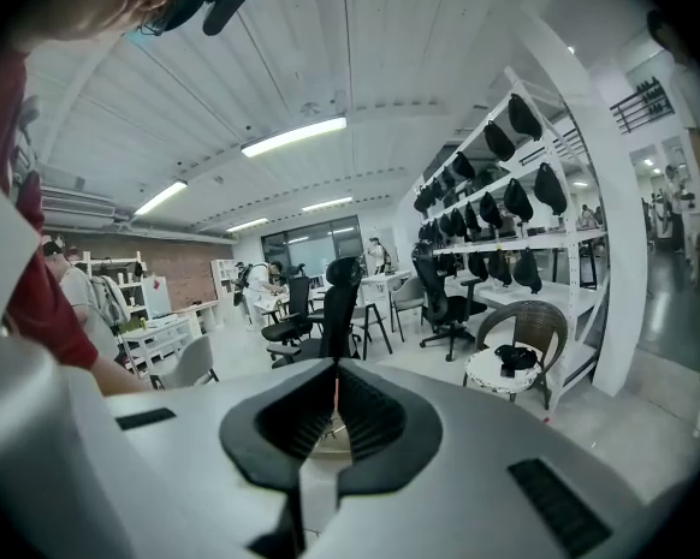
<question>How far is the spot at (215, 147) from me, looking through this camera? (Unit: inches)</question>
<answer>Approximately 64.9 inches.</answer>
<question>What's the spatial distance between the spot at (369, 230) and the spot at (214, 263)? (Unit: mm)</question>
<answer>Roughly 4347 millimetres.</answer>
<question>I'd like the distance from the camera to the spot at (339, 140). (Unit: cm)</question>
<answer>Somewhere near 223.6 centimetres.</answer>
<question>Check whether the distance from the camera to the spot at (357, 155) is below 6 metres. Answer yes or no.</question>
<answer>yes</answer>
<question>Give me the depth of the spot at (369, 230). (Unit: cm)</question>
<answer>435.0 centimetres from the camera.</answer>
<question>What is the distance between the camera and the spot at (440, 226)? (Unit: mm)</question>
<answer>Roughly 1827 millimetres from the viewpoint.</answer>
